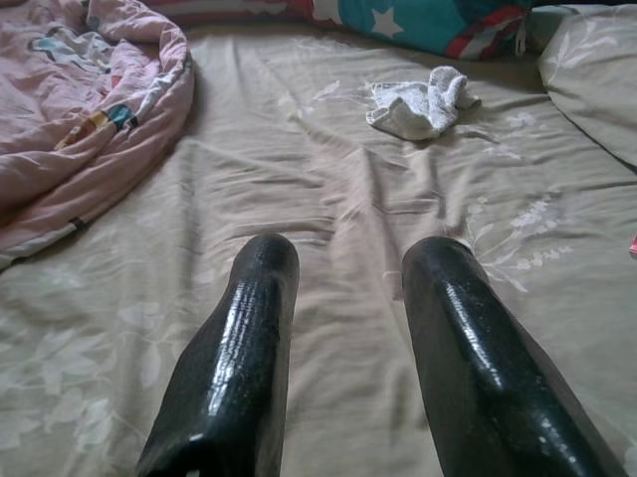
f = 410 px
<question>Please tell me the depth of pixel column 227, row 167 as seen from the camera. Measure in cm. Return JSON.</question>
<answer>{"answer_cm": 52.9}</answer>
<question>Depth-wise, which is further back, pixel column 55, row 318 or pixel column 327, row 125? Return JSON.</question>
<answer>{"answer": "pixel column 327, row 125"}</answer>
<question>How far does the camera sit from pixel column 583, row 74? Measure in cm. Return JSON.</question>
<answer>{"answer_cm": 56.9}</answer>
<question>Is it more than 80 cm from the camera to pixel column 622, row 178? Return JSON.</question>
<answer>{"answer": false}</answer>
<question>Between pixel column 227, row 167 and pixel column 538, row 82, how far is it? Measure in cm. Return JSON.</question>
<answer>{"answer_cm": 53.7}</answer>
<question>Say the depth of pixel column 596, row 24. Measure in cm. Return JSON.</question>
<answer>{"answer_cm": 59.4}</answer>
<question>Could you estimate how far pixel column 538, row 82 is from the camera? Measure in cm. Return JSON.</question>
<answer>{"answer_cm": 66.7}</answer>
